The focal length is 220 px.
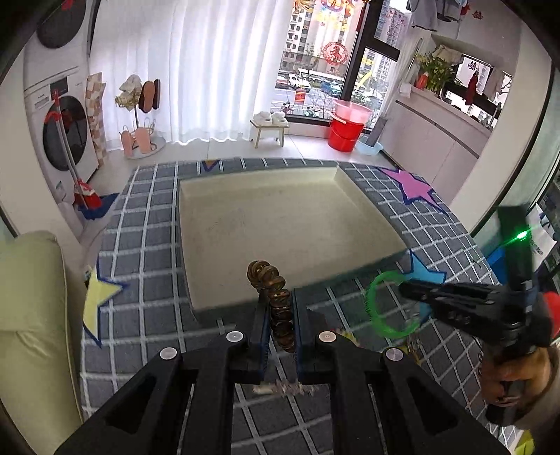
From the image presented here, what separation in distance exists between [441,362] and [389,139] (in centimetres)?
218.9

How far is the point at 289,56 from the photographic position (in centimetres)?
131.3

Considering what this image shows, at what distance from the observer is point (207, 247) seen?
9.92 inches

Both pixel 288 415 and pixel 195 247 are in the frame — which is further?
pixel 195 247

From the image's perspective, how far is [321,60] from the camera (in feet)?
4.60

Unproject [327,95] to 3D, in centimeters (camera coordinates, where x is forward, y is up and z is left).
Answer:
(169.0, 137.4, -43.2)

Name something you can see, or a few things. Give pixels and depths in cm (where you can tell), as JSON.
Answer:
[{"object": "green bangle", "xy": [375, 308]}, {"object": "beige tray", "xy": [280, 217], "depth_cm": 30.8}, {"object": "brown bead bracelet", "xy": [275, 301]}, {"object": "grid mat", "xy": [140, 217], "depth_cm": 26.6}]

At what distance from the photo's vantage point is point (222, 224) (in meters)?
0.28

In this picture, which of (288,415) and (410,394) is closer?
(410,394)

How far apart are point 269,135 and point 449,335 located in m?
1.82

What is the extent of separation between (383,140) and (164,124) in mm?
2076

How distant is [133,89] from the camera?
0.96 m

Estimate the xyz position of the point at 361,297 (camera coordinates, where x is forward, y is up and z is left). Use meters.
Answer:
(0.245, -0.071, -0.096)

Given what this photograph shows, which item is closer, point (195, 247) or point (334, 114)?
point (195, 247)

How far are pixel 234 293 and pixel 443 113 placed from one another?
1.95 meters

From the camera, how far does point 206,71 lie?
1.16 m

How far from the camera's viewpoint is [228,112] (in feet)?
4.89

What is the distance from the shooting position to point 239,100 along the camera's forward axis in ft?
4.70
